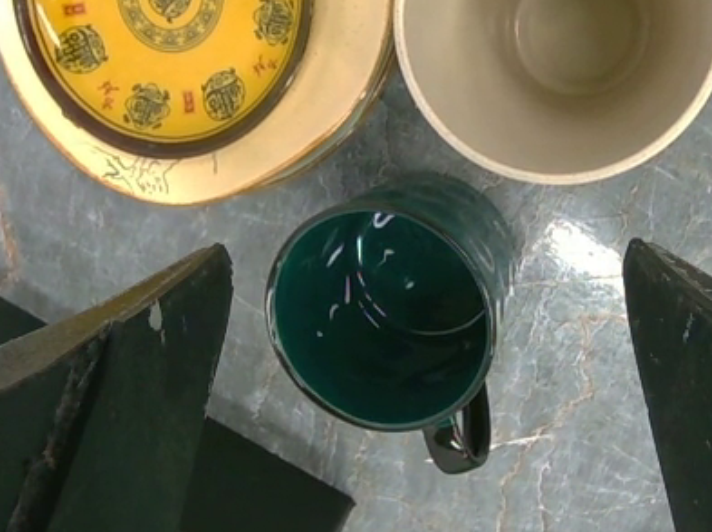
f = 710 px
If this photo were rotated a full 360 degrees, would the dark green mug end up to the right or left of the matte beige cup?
left

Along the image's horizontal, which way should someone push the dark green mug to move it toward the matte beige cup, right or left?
right

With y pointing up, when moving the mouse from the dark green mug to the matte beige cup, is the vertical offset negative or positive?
positive

